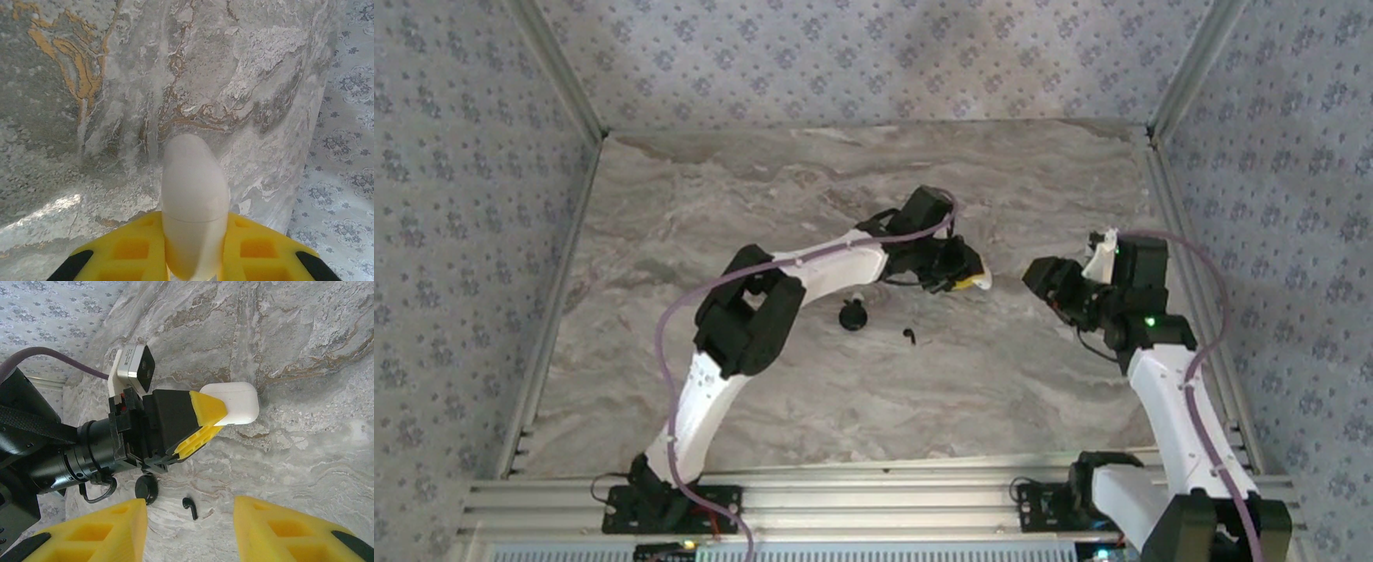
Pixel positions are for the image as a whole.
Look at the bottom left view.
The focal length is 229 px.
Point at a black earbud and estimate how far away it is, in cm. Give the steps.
Pixel: (193, 508)
Edges: (184, 498), (196, 518)
Size in pixels = √((196 − 184)² + (518 − 498)²) = 23 px
Physical size ≈ 3.1 cm
Distance from the camera = focal length × physical size / size in pixels = 229 × 3.1 / 23 = 30.9 cm
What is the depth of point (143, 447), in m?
0.20
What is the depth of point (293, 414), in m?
0.22
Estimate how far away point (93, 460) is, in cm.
20.6
